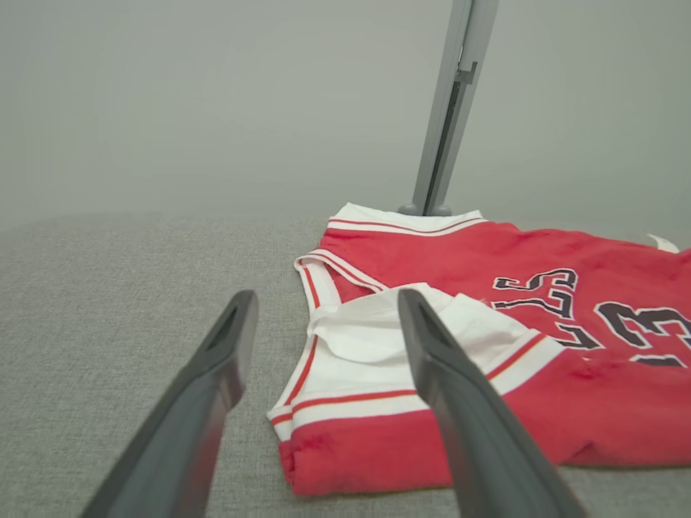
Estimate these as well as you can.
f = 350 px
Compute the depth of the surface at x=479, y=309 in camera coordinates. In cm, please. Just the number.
20.8

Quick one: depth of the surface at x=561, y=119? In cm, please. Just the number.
67.6

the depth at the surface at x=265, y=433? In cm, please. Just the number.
16.9

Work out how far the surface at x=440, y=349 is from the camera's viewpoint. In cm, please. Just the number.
8.1

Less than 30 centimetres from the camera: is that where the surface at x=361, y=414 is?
Yes

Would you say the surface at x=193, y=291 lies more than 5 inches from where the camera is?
Yes

